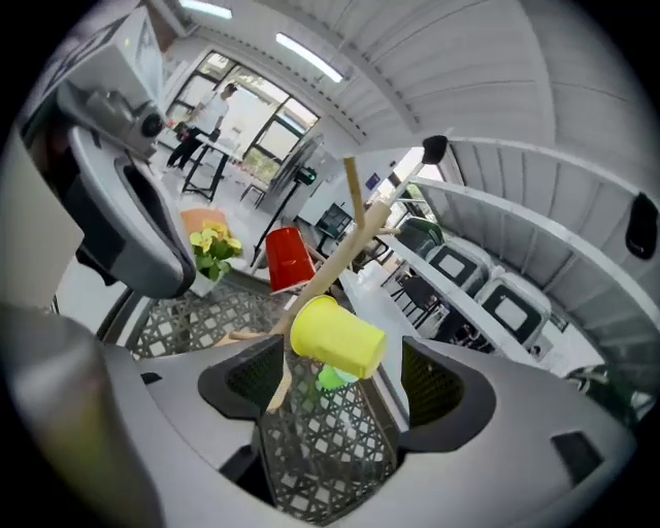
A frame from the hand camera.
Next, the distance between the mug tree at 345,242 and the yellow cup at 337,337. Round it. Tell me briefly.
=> roughly 9 cm
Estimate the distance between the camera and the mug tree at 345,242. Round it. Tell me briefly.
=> Somewhere near 15 cm.
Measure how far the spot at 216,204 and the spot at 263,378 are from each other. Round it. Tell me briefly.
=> Roughly 296 cm in a straight line.
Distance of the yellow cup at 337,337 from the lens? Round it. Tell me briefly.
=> About 13 cm.
